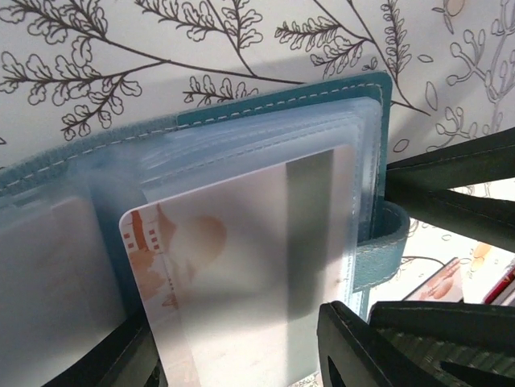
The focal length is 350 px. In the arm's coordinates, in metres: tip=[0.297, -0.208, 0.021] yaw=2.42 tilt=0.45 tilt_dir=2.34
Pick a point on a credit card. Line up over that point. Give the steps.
Credit card: pixel (236, 243)
Where the gripper would land: (247, 318)
Error right in the picture ≈ -0.005 m
Error up in the picture ≈ 0.029 m
Picture right, in the arm's axes = (cos(yaw), sin(yaw)) = (cos(2.42), sin(2.42)) = (-0.751, 0.661)
Picture up, in the arm's axes = (-sin(yaw), cos(yaw)) = (-0.661, -0.751)
Move = error right · picture right + error up · picture up = -0.005 · (-0.751, 0.661) + 0.029 · (-0.661, -0.751) = (-0.015, -0.025) m
Target = tip + move = (0.297, -0.208) + (-0.015, -0.025) = (0.282, -0.233) m
Distance to move = √((-0.015)² + (-0.025)²) = 0.029 m
Lined up to begin with (within 0.02 m)? 0.029 ≥ 0.02, so no
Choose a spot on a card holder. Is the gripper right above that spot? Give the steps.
Card holder: pixel (285, 100)
Where the gripper would land: (247, 318)
Error right in the picture ≈ 0.018 m
Error up in the picture ≈ 0.054 m
Picture right, in the arm's axes = (cos(yaw), sin(yaw)) = (cos(2.42), sin(2.42)) = (-0.751, 0.661)
Picture up, in the arm's axes = (-sin(yaw), cos(yaw)) = (-0.661, -0.751)
Move = error right · picture right + error up · picture up = 0.018 · (-0.751, 0.661) + 0.054 · (-0.661, -0.751) = (-0.049, -0.029) m
Target = tip + move = (0.297, -0.208) + (-0.049, -0.029) = (0.248, -0.237) m
Distance to move = √((-0.049)² + (-0.029)²) = 0.057 m
Lined up (within 0.02 m)? 0.057 ≥ 0.02, so no
